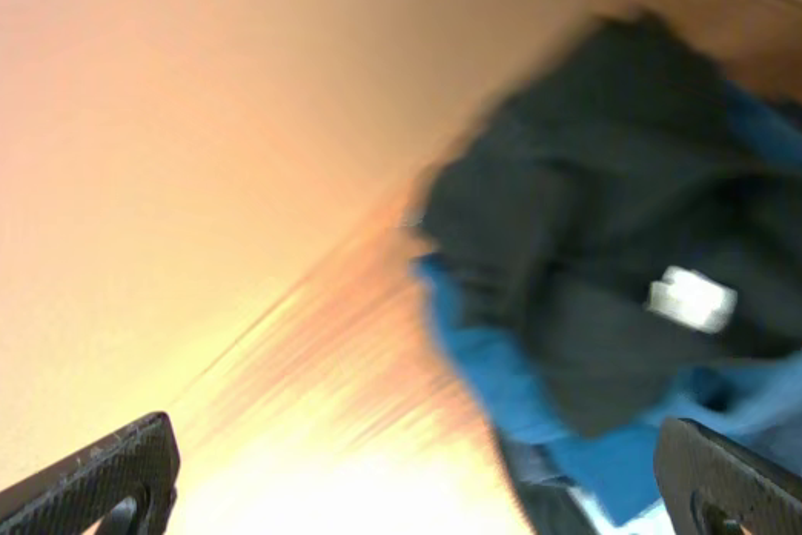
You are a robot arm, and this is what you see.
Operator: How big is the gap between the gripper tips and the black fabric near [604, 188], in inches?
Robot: 9.1
